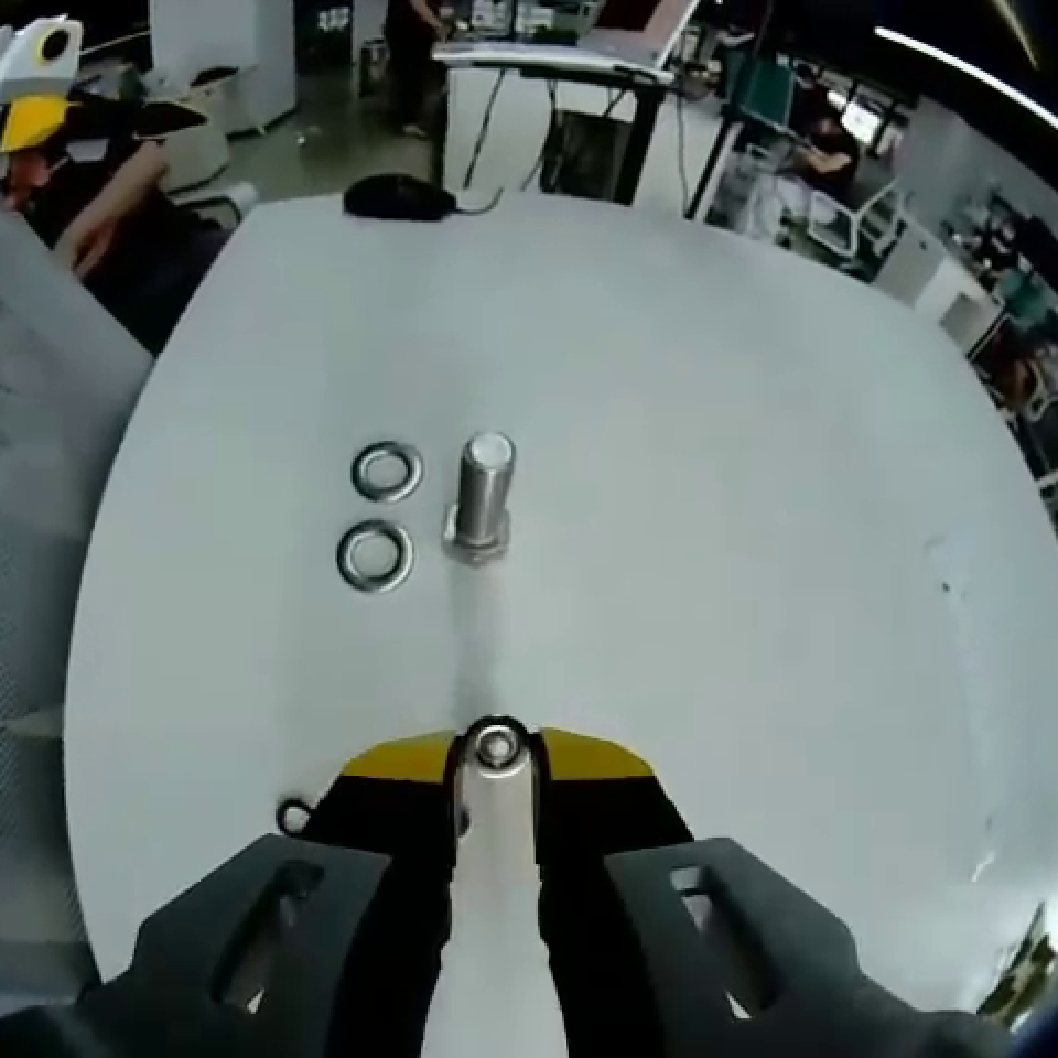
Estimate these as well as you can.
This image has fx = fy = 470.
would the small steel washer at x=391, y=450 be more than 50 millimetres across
No
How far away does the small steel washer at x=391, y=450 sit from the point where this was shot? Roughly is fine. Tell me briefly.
In this image, the depth of the small steel washer at x=391, y=450 is roughly 238 millimetres.
